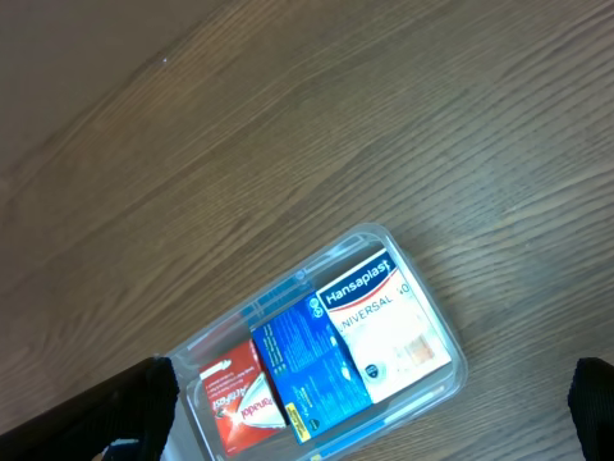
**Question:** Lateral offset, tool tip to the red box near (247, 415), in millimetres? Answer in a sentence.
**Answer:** Compared with the fingertips, the red box near (247, 415) sits off to the side by 114 millimetres left.

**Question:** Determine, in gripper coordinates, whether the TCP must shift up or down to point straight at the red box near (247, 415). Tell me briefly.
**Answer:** The gripper should go down.

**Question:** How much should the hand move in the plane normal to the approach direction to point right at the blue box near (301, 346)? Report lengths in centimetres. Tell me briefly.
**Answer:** Move 6.1 centimetres left and 18.1 centimetres down.

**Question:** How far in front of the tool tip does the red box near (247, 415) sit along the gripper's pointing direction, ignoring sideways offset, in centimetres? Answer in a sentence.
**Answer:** Depth-wise, along the approach, the red box near (247, 415) lies in front of the fingers by 20.8 centimetres.

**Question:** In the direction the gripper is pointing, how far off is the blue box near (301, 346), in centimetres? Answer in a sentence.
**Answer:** To be level with the blue box near (301, 346), the gripper must still advance 22.5 centimetres.

